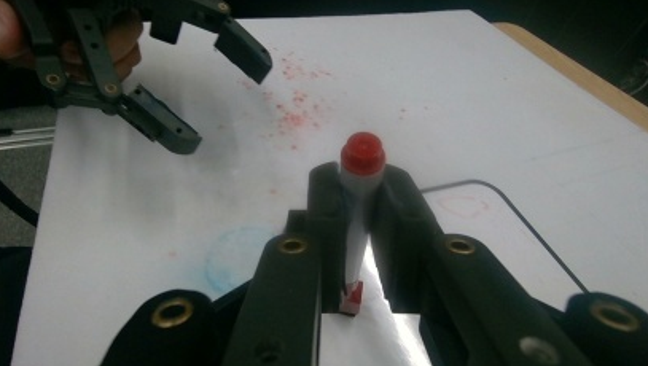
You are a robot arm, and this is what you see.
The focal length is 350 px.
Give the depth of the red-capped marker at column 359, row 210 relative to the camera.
Approx. 10 centimetres.
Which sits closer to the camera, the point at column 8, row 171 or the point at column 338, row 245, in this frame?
The point at column 338, row 245.
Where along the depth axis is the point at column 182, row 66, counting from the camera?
Approx. 31 centimetres.
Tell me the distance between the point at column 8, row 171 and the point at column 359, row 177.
Approx. 131 centimetres.
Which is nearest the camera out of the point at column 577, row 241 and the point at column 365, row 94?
The point at column 577, row 241.
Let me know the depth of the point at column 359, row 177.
Approx. 9 centimetres.
